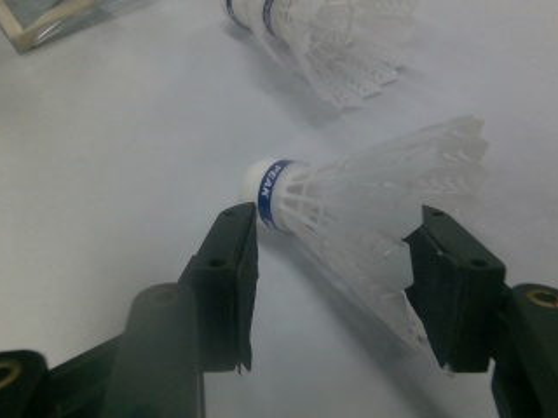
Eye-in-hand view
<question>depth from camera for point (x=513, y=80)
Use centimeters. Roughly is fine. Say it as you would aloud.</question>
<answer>seventeen centimetres</answer>
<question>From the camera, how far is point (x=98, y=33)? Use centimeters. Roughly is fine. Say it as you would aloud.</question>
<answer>twenty-five centimetres</answer>
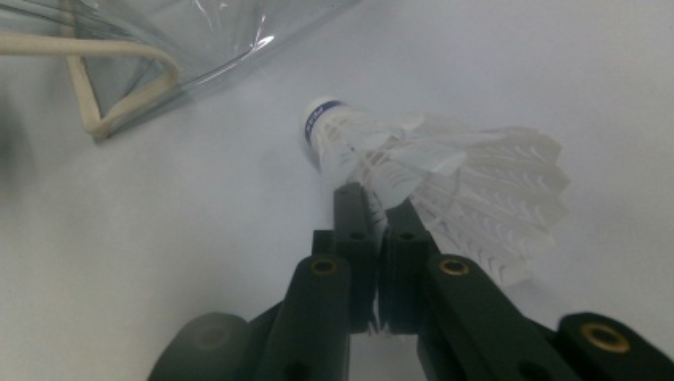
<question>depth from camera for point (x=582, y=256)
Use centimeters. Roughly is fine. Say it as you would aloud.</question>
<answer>twelve centimetres</answer>
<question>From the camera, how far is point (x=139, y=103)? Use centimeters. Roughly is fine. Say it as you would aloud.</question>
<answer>twenty-one centimetres</answer>
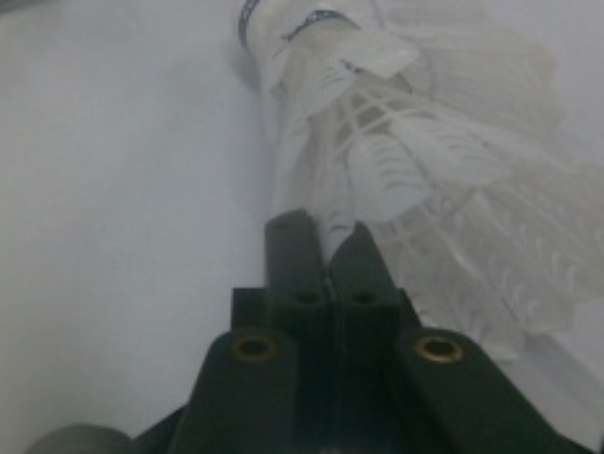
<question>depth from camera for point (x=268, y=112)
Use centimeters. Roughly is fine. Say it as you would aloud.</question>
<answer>sixteen centimetres</answer>
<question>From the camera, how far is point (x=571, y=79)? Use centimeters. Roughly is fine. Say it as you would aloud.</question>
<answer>seventeen centimetres</answer>
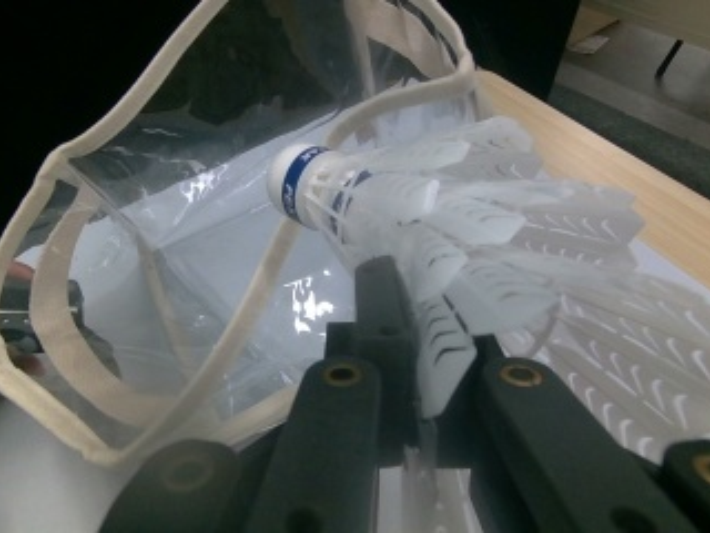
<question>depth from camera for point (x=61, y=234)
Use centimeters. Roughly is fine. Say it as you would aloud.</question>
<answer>twenty-seven centimetres</answer>
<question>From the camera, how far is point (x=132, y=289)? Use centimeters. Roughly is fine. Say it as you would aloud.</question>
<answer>forty centimetres</answer>
